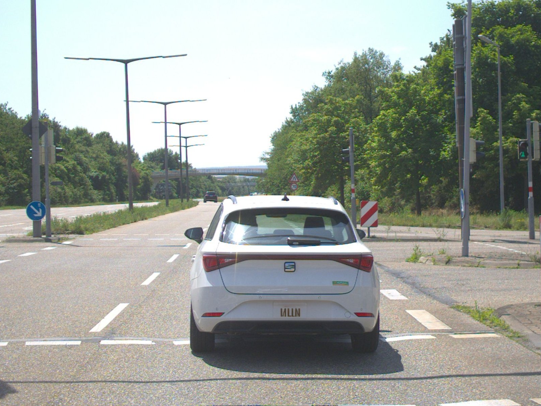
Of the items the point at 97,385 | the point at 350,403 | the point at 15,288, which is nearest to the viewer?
the point at 350,403

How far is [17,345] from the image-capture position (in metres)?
11.2

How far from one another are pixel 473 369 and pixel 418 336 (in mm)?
2105

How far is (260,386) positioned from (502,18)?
51871 mm

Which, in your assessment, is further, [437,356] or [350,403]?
[437,356]

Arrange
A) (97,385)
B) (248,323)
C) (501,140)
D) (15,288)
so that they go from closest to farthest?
(97,385), (248,323), (15,288), (501,140)

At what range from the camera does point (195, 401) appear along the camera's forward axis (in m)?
8.37

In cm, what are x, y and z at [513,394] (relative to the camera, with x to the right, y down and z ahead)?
(178, 140, 849)

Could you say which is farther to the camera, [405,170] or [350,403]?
[405,170]

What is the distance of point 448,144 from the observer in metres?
58.6

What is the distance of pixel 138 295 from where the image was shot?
53.8 feet

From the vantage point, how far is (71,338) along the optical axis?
11802 millimetres

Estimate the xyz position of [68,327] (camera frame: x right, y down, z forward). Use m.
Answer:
(-2.20, 1.35, 12.66)

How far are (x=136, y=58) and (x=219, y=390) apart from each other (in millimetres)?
57394

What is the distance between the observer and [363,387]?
890 cm

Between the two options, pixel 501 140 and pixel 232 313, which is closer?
pixel 232 313

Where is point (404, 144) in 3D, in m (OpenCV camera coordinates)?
(6.84, -2.98, 59.04)

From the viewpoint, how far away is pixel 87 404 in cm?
822

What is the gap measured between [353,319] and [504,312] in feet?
15.2

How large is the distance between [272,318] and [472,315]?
479 cm

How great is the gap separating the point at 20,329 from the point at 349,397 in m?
5.28

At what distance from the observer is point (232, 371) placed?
379 inches

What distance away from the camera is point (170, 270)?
21.5 m
